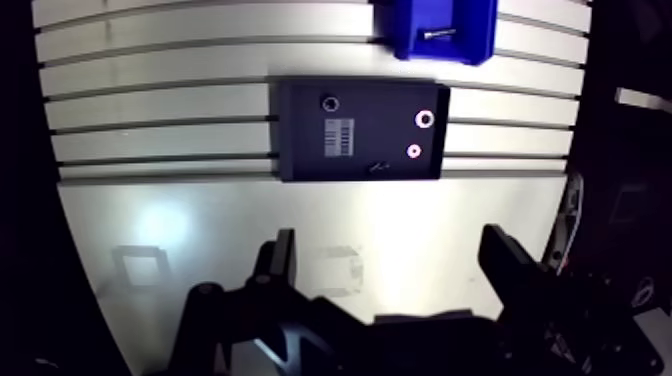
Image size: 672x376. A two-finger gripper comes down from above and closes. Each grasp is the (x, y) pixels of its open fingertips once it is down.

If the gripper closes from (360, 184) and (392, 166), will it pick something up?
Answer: No

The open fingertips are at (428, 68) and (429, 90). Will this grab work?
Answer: No

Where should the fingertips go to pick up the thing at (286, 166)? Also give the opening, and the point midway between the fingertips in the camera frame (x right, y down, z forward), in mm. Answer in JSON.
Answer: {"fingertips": [[333, 68], [333, 92]], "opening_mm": 29, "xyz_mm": [14, -134, 449]}

